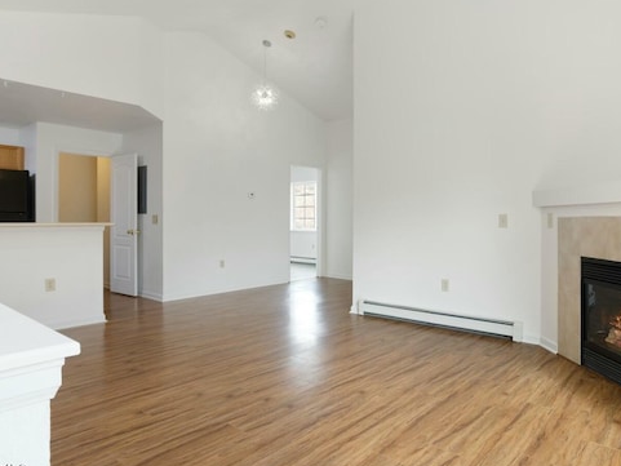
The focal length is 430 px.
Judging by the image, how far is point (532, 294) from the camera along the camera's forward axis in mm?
3823

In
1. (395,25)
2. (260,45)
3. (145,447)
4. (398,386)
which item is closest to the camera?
(145,447)

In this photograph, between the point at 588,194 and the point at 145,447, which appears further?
the point at 588,194

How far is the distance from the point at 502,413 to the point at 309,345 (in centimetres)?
184

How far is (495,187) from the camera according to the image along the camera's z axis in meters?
4.03

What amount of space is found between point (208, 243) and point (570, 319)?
16.1 feet

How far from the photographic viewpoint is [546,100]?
3.68 meters

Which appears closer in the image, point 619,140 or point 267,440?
point 267,440

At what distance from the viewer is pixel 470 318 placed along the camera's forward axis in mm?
4219

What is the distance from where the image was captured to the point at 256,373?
3273mm

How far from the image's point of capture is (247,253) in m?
7.14

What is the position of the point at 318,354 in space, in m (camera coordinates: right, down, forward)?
(0.07, 1.02, 3.67)

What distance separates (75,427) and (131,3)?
4.20 metres

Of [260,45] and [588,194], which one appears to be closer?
[588,194]

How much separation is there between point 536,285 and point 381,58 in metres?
3.00

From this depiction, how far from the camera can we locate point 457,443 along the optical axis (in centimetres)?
220

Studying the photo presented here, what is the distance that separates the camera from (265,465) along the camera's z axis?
209 centimetres

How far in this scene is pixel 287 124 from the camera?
24.9ft

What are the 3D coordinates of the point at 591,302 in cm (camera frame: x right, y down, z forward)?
(213, 53, 310)

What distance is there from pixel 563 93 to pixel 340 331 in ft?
10.1

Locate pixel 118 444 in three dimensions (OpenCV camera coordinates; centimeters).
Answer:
(-97, 108, 234)

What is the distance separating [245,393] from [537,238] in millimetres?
2811

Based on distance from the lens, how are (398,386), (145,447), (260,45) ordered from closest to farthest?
(145,447), (398,386), (260,45)
